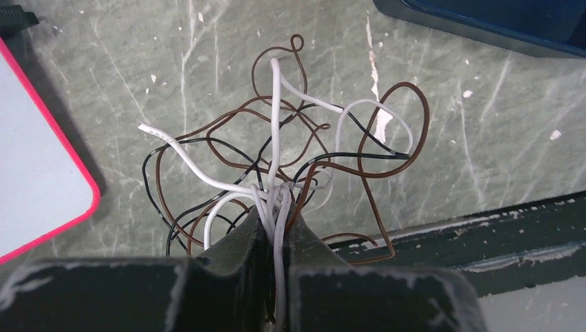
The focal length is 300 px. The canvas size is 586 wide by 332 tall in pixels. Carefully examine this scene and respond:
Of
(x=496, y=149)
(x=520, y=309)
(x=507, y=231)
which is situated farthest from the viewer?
(x=520, y=309)

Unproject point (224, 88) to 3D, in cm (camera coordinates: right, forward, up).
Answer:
(-6.1, 26.7, 7.1)

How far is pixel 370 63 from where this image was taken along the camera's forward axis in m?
0.264

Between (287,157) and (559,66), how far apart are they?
26.4 cm

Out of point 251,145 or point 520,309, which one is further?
point 520,309

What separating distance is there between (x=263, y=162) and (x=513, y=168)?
0.850ft

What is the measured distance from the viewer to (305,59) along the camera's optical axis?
26.0 cm

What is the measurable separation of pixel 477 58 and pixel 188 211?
0.313 m

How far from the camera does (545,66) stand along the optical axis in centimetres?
27.0

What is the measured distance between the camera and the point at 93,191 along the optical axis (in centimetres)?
28.3

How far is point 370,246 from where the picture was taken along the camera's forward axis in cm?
33.7

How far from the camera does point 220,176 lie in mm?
299

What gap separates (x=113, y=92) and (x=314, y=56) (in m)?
0.181

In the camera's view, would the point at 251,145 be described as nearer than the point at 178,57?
No

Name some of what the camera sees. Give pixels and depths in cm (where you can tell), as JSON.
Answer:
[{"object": "cables", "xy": [275, 131]}, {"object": "table", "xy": [484, 139], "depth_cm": 29.4}]

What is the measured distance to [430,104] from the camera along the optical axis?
0.279 metres

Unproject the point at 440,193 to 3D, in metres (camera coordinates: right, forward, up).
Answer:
(0.157, 0.315, -0.027)

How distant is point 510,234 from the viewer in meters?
0.337
